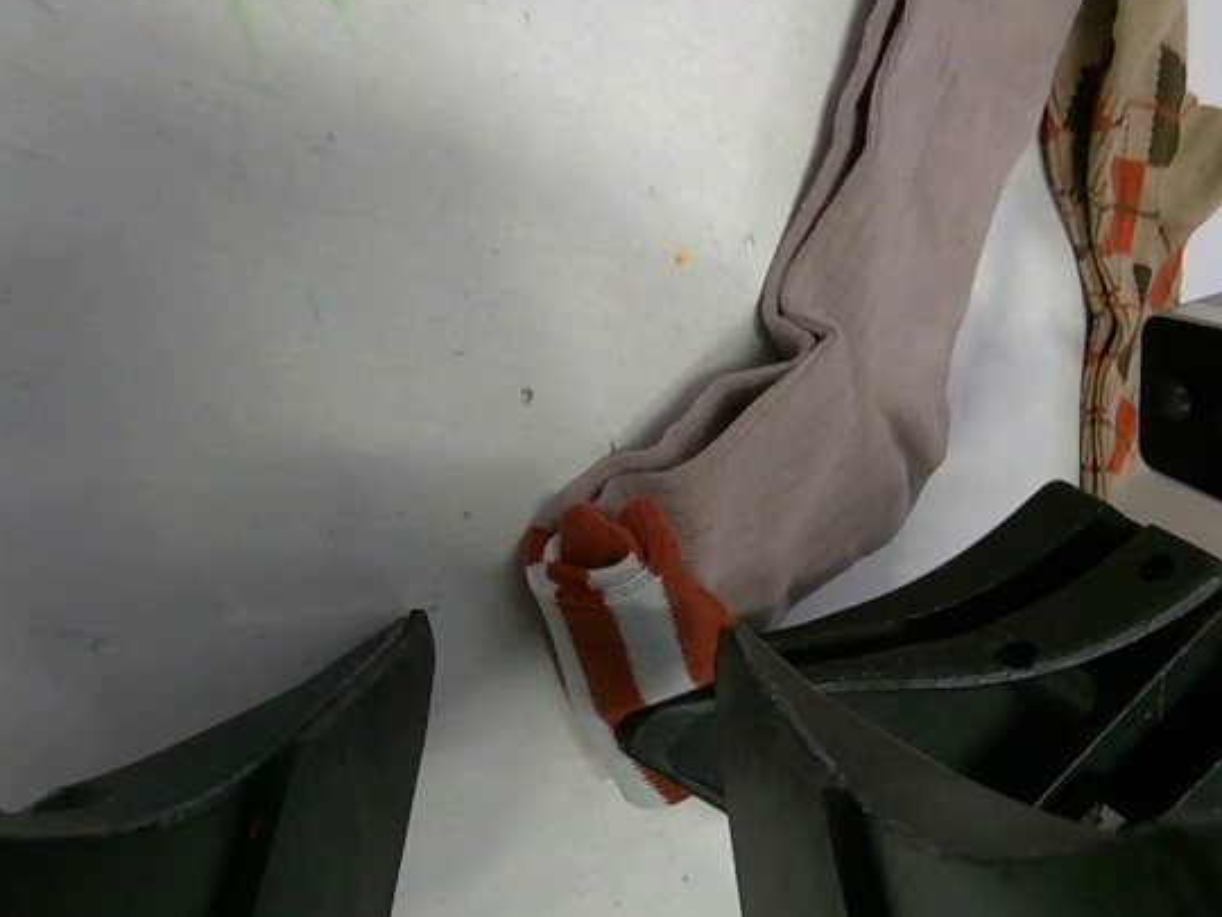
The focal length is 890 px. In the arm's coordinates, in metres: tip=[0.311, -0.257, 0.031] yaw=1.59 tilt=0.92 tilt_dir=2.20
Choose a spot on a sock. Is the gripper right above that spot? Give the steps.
Sock: at (1143, 161)
Spot straight below the gripper: (488, 599)
Offset right in the image: about 0.277 m
Offset up in the image: about 0.075 m
Image right, in the arm's axes = (cos(yaw), sin(yaw)) = (cos(1.59), sin(1.59)) = (-0.019, 1.000)
Image up, in the arm's axes = (-sin(yaw), cos(yaw)) = (-1.000, -0.019)
Move = offset right * image right + offset up * image up = 0.277 * (-0.019, 1.000) + 0.075 * (-1.000, -0.019) = (-0.080, 0.276) m
Target = tip + move = (0.311, -0.257) + (-0.080, 0.276) = (0.231, 0.019) m
Length of the move = sqrt((-0.080)^2 + 0.276^2) = 0.287 m
Lined up (within 0.02 m)? 0.287 >= 0.02, so no
